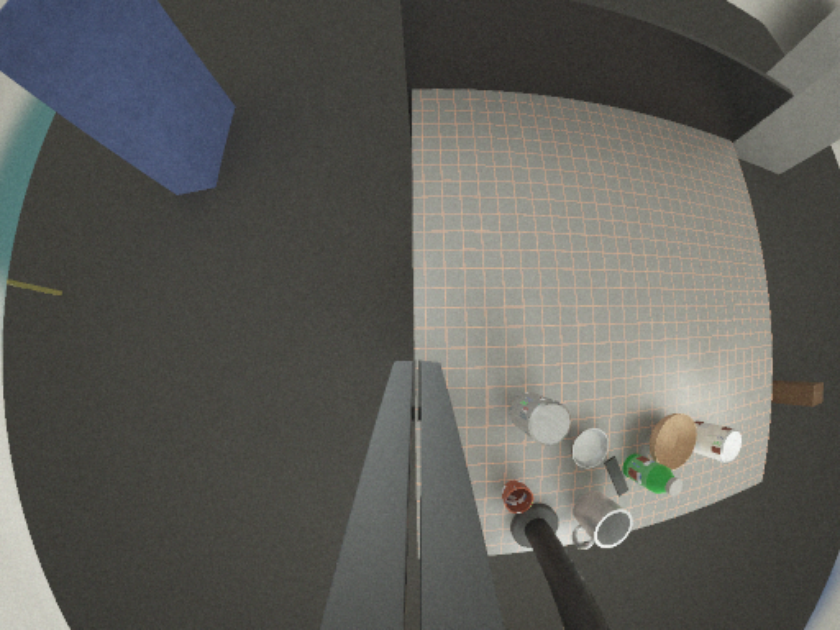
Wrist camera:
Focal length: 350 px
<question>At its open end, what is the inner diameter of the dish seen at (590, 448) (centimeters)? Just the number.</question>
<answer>7.1</answer>
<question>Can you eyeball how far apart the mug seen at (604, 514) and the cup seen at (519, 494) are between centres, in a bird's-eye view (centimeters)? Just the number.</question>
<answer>17.1</answer>
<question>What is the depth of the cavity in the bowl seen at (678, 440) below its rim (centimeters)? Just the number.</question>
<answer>4.3</answer>
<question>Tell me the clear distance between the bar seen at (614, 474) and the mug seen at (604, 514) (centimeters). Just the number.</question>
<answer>2.6</answer>
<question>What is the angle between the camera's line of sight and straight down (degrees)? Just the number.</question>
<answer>6</answer>
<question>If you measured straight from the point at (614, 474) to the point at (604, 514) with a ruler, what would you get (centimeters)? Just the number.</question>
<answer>11.6</answer>
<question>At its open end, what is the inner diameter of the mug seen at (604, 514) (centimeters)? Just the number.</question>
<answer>6.6</answer>
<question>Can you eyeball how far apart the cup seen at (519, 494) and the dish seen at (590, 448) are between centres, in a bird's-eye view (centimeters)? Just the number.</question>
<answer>15.6</answer>
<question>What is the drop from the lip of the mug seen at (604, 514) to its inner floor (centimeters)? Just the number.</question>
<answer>9.8</answer>
